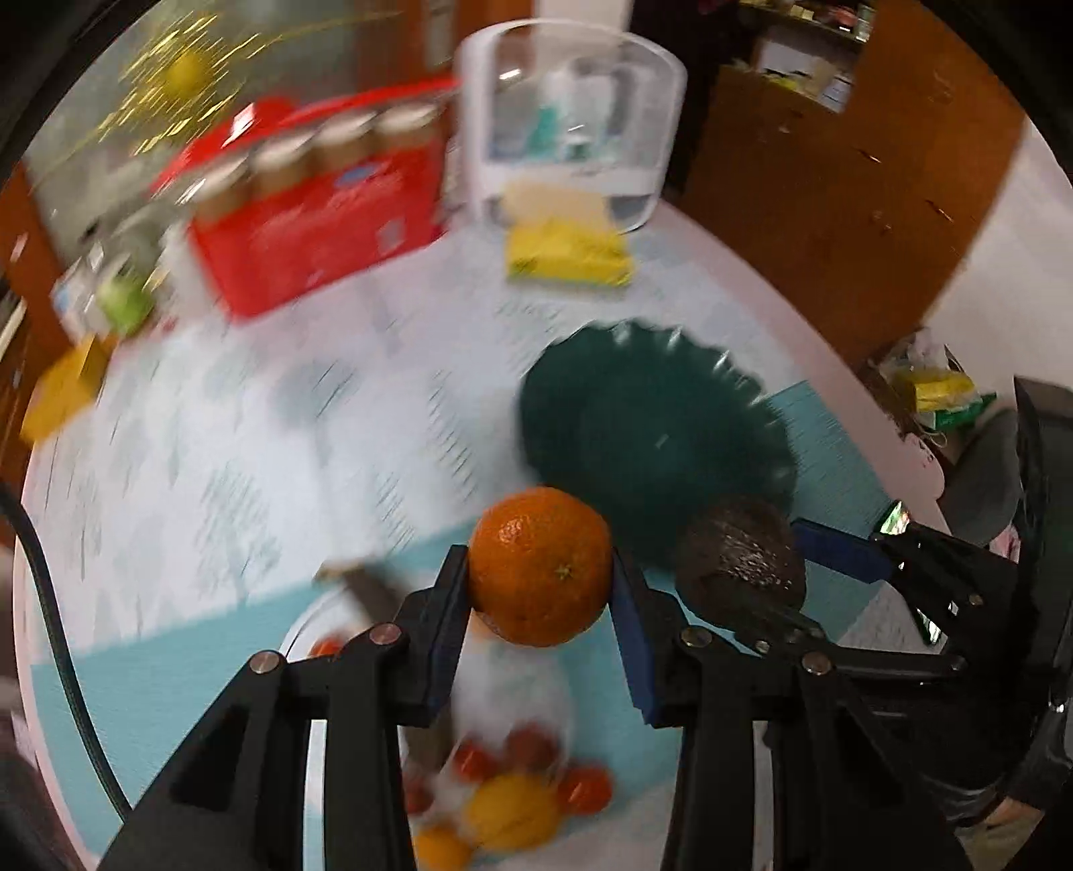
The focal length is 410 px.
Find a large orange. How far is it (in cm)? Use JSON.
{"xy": [538, 549], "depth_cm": 10.3}
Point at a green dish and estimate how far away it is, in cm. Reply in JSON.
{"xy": [642, 421], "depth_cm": 33.1}
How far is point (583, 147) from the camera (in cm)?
38.1
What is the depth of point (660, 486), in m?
0.303
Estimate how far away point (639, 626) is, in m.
0.081
